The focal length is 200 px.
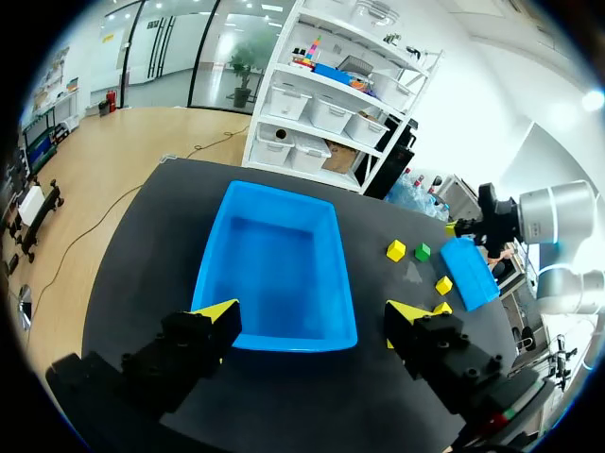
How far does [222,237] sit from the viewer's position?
249 millimetres

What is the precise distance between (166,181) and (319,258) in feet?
1.106

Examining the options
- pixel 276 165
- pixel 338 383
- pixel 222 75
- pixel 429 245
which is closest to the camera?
pixel 338 383

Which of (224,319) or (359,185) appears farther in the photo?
(359,185)

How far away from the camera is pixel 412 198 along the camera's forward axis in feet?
5.840

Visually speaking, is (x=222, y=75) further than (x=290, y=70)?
Yes

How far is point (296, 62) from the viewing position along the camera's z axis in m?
0.997

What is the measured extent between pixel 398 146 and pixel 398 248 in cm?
159.4

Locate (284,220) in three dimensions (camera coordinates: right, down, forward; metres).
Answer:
(-0.048, -0.018, 0.340)

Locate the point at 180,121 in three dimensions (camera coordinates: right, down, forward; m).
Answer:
(-1.708, -1.423, 1.870)

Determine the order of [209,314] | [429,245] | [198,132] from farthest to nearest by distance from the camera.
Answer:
[198,132] → [429,245] → [209,314]

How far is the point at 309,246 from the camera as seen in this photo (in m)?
0.344

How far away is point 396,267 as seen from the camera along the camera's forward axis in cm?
40.1

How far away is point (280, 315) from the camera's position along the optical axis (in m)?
0.243

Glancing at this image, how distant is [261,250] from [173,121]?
8.939 ft

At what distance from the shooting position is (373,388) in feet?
0.690

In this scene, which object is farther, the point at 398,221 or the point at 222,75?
the point at 222,75

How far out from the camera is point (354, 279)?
0.336m

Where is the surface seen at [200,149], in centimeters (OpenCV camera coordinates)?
(-109.3, -80.2, 162.5)

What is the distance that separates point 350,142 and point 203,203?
1.431 metres

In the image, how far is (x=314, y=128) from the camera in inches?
53.24

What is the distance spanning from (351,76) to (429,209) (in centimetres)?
138.3

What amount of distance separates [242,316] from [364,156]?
2072 mm
